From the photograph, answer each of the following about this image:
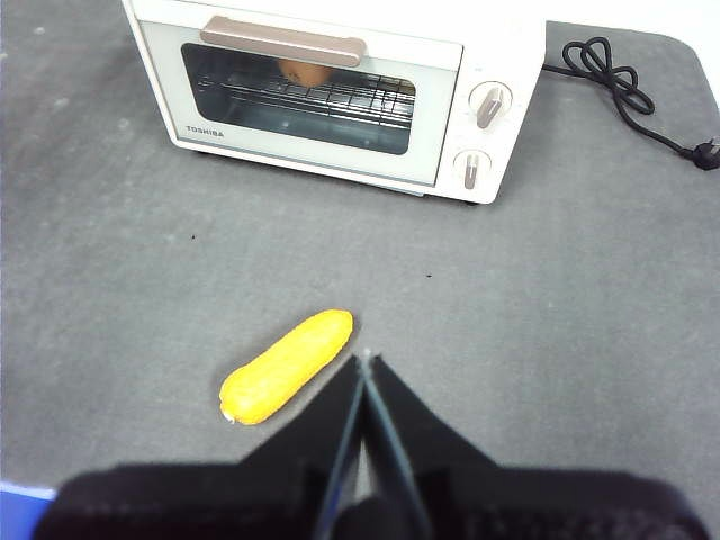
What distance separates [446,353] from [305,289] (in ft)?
0.489

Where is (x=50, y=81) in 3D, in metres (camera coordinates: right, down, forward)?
(-0.413, -0.242, 0.659)

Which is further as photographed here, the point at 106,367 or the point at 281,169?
the point at 281,169

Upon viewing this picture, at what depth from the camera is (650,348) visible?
482mm

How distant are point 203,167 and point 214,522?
1.905 ft

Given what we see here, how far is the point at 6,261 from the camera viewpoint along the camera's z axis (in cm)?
49.8

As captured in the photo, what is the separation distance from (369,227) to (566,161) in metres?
0.268

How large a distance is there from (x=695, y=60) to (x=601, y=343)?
55.7 cm

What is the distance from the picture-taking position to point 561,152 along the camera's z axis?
24.96 inches

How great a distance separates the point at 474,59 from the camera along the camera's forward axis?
0.413 m

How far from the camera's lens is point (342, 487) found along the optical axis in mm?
91

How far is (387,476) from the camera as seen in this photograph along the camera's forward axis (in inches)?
3.66

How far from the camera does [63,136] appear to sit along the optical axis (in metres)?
0.602

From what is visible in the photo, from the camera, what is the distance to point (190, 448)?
40.8 cm

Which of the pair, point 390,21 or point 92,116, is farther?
point 92,116

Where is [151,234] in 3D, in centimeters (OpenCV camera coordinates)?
(-22.5, -3.5, 52.7)

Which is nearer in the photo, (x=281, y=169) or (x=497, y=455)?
(x=497, y=455)

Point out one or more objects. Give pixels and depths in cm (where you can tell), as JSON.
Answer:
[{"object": "window", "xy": [302, 96]}, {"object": "bumpy yellow corn cob", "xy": [285, 366], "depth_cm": 41.0}]
